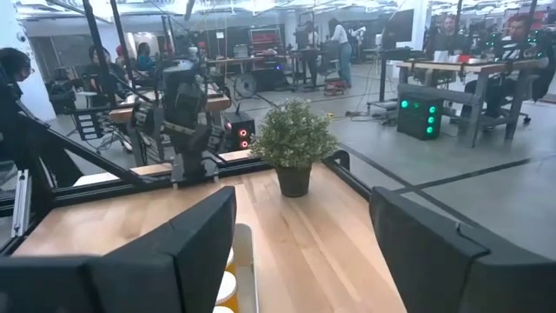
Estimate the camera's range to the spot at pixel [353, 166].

2.73 m from the camera.

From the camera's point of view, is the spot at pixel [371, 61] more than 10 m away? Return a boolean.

False

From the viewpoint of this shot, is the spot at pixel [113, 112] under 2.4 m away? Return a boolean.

True

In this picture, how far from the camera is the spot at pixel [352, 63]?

It's about 4.92 m away.

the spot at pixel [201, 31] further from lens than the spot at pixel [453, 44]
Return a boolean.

True

